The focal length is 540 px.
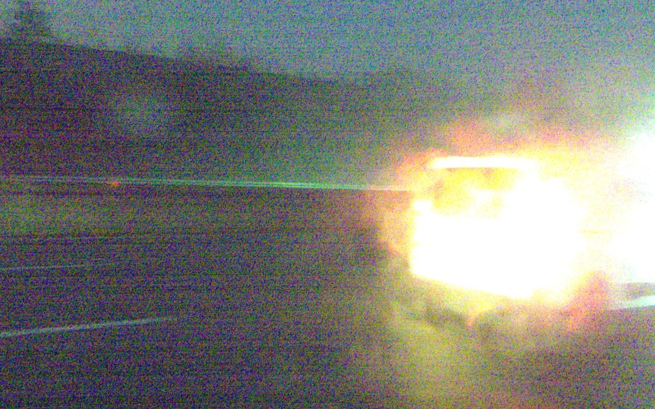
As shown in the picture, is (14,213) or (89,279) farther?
(14,213)

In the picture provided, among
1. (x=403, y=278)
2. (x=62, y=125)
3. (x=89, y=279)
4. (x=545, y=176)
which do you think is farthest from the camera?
(x=62, y=125)

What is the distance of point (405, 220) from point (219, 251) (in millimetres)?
6634

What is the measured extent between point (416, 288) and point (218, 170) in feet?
132

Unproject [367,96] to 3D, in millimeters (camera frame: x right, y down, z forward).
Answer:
(4459, -12022, 63314)

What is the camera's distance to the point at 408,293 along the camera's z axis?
4.53 metres

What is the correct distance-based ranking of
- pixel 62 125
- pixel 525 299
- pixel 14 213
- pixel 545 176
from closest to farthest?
pixel 525 299 → pixel 545 176 → pixel 14 213 → pixel 62 125

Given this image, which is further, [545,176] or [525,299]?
[545,176]

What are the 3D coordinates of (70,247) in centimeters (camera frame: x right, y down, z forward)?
(-506, 83, 1022)

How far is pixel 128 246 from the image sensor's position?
10.6 metres

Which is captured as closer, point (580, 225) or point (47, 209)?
point (580, 225)

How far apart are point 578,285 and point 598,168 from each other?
1.26 m

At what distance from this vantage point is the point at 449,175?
4733 mm

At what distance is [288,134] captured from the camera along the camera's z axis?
48636mm

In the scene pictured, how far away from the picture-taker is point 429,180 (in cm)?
460

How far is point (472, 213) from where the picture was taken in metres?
4.80

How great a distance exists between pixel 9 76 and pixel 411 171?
153ft

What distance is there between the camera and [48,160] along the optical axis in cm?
3656

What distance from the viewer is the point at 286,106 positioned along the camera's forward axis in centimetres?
5259

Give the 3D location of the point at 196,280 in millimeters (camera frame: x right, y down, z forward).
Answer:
(-1849, 1034, 7503)

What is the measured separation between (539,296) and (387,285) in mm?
1589

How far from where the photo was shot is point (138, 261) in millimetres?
8881

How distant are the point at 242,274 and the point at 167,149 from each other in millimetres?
37095
